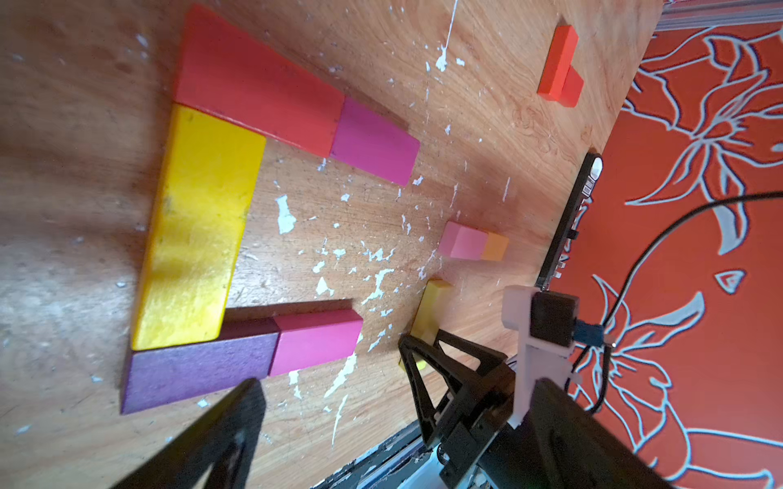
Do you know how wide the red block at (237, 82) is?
Approx. 2.9 centimeters.
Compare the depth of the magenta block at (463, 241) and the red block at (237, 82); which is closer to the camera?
The red block.
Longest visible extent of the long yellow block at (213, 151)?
Approx. 8.8 centimeters.
